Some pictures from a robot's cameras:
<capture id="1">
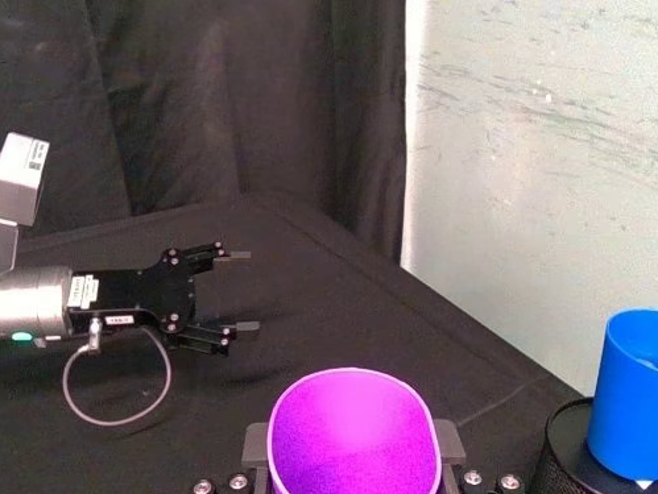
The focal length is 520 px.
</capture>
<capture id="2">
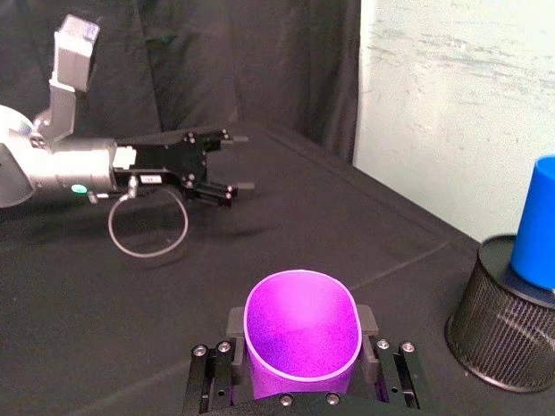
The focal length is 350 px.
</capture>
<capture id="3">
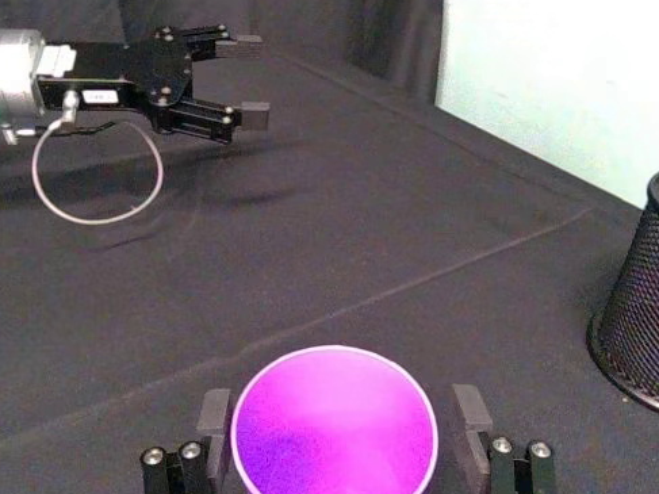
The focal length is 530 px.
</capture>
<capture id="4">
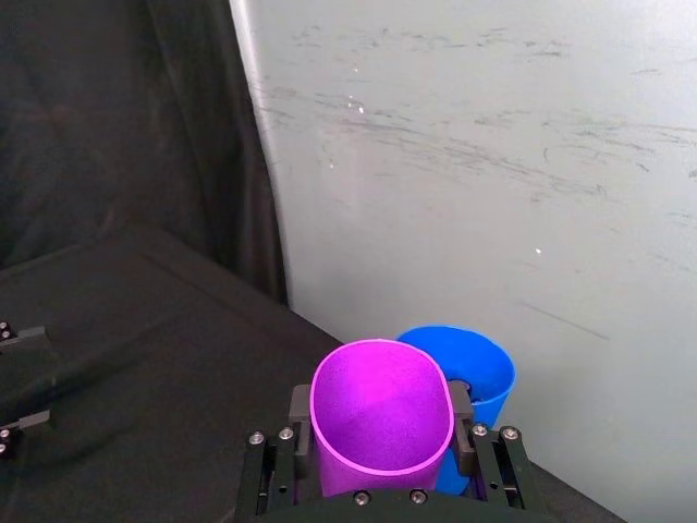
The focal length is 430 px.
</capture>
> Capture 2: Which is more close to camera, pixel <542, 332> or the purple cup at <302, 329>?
The nearer one is the purple cup at <302, 329>.
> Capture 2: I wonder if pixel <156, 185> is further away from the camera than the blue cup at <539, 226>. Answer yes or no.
yes
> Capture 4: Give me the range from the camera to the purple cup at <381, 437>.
The depth is 17.5 centimeters.
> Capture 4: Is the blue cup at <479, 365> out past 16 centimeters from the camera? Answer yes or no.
yes
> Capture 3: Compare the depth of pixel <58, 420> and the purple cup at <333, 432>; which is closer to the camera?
It looks like the purple cup at <333, 432> is nearer.
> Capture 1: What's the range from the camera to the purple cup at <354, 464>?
Close to 16.9 centimeters.
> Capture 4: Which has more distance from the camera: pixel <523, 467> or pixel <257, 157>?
The farther one is pixel <257, 157>.
